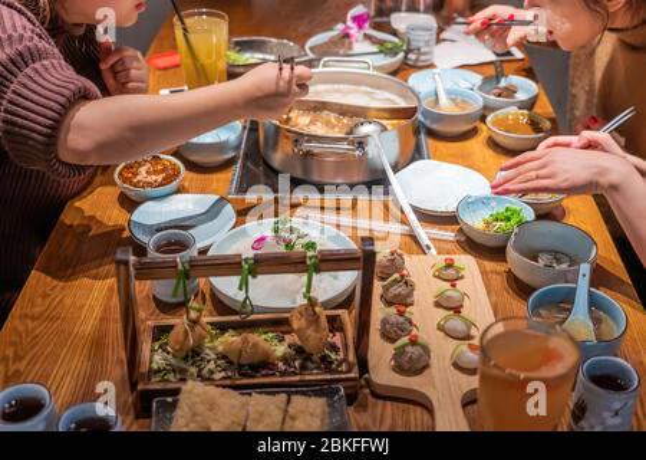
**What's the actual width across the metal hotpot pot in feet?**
0.9 feet

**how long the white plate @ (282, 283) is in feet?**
0.7 feet

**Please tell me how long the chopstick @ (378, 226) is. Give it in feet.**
0.8 feet

